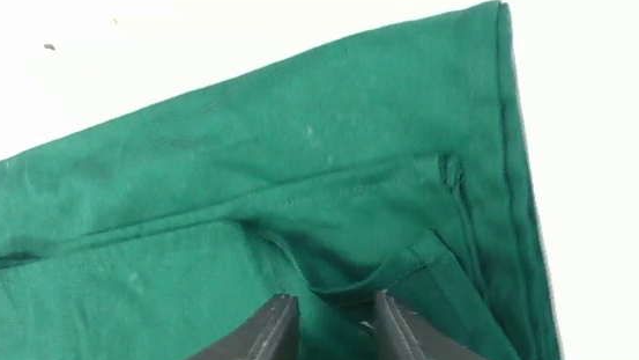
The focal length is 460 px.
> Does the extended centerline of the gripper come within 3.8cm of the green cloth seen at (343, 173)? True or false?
true
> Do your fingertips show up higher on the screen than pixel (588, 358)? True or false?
true
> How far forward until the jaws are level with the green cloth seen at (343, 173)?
4cm
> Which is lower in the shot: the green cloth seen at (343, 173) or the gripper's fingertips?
the gripper's fingertips
